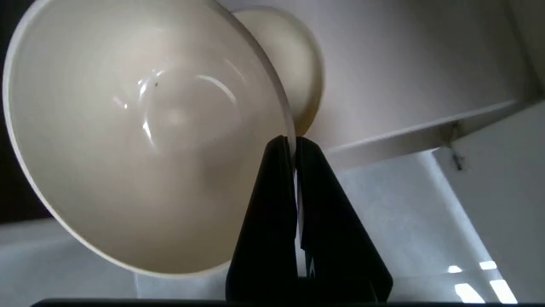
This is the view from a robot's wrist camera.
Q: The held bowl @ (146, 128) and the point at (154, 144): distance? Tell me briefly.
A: 1.2 centimeters
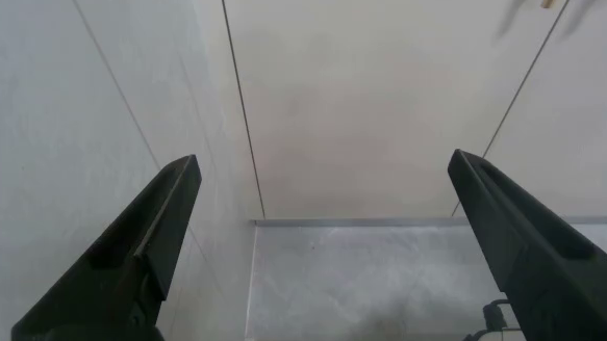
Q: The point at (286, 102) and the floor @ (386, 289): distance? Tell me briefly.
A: 47.5 centimeters
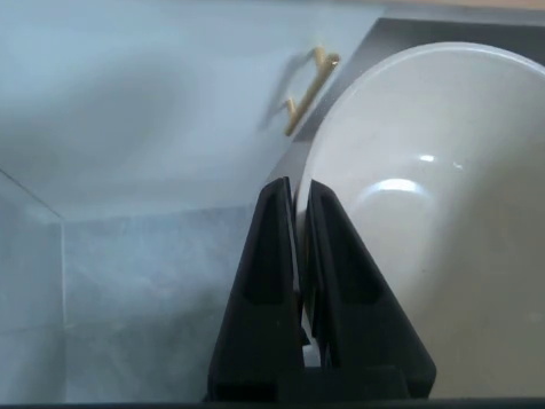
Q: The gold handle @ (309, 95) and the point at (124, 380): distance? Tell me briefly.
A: 77.1 centimeters
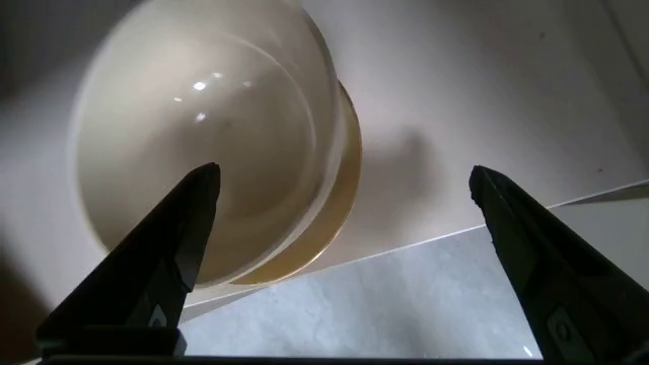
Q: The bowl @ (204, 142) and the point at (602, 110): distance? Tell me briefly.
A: 20.6 centimeters
